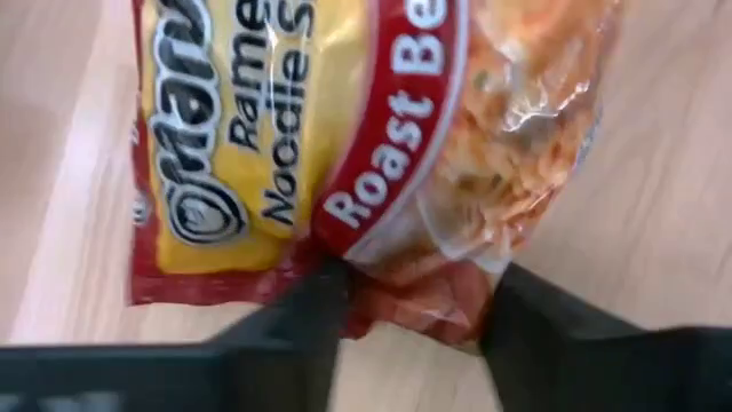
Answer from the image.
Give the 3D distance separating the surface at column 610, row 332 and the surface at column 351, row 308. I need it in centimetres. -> The actual distance between the surface at column 610, row 332 and the surface at column 351, row 308 is close to 5.4 cm.
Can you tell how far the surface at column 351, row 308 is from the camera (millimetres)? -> The depth of the surface at column 351, row 308 is 91 mm.
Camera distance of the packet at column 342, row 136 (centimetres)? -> Looking through the camera, the packet at column 342, row 136 is about 6.8 cm away.
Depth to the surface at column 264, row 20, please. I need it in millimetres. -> From the viewpoint of this photo, the surface at column 264, row 20 is 63 mm away.
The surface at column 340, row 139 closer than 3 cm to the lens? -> nope
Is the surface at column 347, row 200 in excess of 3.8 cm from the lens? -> yep
